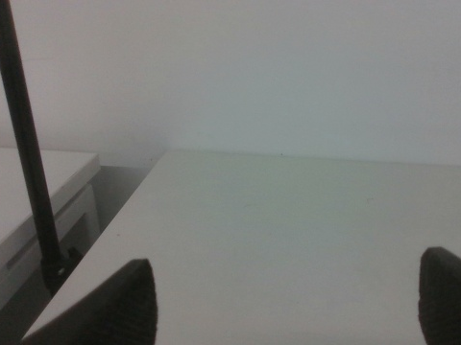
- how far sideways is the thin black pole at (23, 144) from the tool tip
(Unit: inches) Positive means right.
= -10.2
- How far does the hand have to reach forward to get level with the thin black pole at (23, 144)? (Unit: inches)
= 12.8
